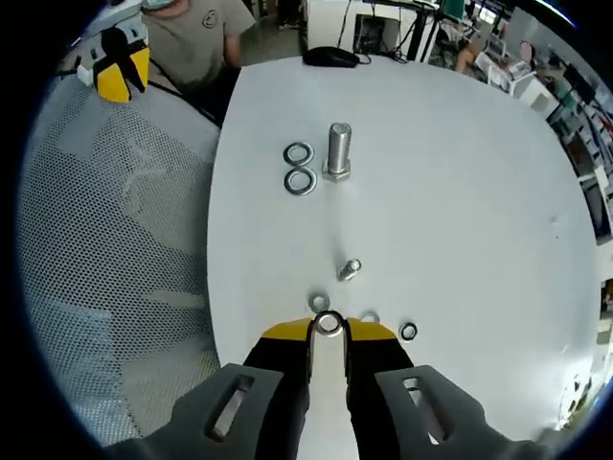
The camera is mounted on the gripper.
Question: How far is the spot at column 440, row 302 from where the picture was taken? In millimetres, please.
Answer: around 175 mm

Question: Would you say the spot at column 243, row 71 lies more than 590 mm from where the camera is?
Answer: no

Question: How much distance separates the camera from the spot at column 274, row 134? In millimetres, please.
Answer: around 243 mm

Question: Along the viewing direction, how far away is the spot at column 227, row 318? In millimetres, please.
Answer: around 174 mm

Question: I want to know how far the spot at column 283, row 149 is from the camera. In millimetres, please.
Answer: around 234 mm

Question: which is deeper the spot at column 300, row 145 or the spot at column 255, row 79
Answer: the spot at column 255, row 79

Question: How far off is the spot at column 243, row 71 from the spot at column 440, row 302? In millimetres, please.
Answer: around 530 mm

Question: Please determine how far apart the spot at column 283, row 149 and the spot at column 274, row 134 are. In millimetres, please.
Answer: around 32 mm

